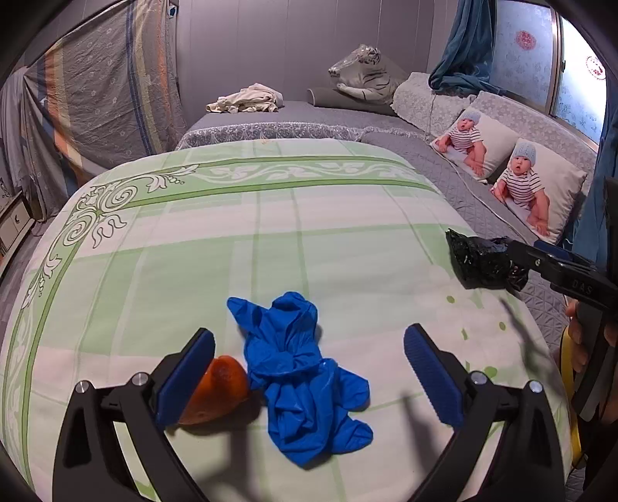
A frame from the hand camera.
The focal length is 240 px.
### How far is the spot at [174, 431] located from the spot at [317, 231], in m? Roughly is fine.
That's roughly 0.22 meters.

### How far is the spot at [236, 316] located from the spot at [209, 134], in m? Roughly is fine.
That's roughly 1.13 meters.

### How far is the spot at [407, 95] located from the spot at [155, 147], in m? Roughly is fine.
That's roughly 1.94 meters.

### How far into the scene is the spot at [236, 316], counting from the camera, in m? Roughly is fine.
About 0.15 meters.

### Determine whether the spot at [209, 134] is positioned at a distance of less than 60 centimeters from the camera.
No.

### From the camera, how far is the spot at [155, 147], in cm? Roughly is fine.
Around 126 centimeters.

